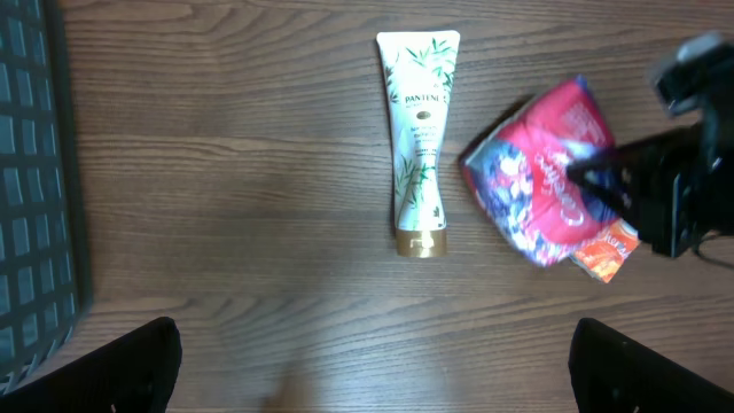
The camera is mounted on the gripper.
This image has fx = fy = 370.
Input: What is the distance between the camera and the spot at pixel 674,388?
Output: 6.2 cm
Input: Is the spot at pixel 252,52 more than 61 cm from where the picture was taken?
Output: no
Input: how far away is the spot at pixel 85,101 from the camera in this shot
Output: 35.1 cm
Input: Would the spot at pixel 251,29 be farther from the viewpoint than the spot at pixel 457,381?
Output: no
Input: depth from camera for the spot at pixel 225,262
Output: 37.7 cm
Input: Give the depth of the spot at pixel 491,33 relative to the camera.
Output: 36.9 cm
Input: Tell me the distance between the spot at pixel 674,388 and the spot at pixel 251,29.
Output: 38.9 cm
